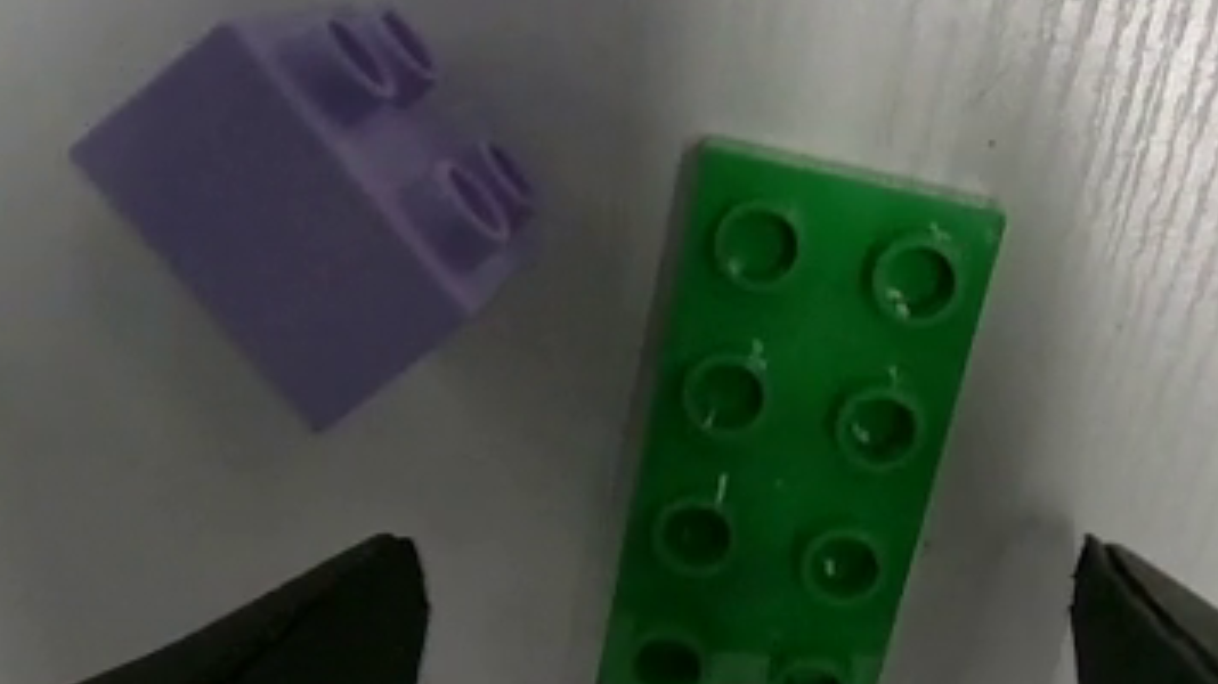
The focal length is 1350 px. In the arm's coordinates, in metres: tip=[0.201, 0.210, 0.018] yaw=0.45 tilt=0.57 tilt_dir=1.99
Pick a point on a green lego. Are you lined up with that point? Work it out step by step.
Green lego: at (826, 288)
Spot straight below the gripper: (744, 569)
Gap right in the picture ≈ 0.009 m
Gap up in the picture ≈ 0.031 m
Picture right, in the arm's axes = (cos(yaw), sin(yaw)) = (cos(0.45), sin(0.45)) = (0.900, 0.435)
Picture up, in the arm's axes = (-sin(yaw), cos(yaw)) = (-0.435, 0.900)
Move = gap right × picture right + gap up × picture up = 0.009 × (0.900, 0.435) + 0.031 × (-0.435, 0.900) = (-0.005, 0.032) m
Target = tip + move = (0.201, 0.210) + (-0.005, 0.032) = (0.196, 0.242) m
Length of the move = √((-0.005)² + 0.032²) = 0.032 m
Lined up (within 0.02 m)? 0.032 ≥ 0.02, so no
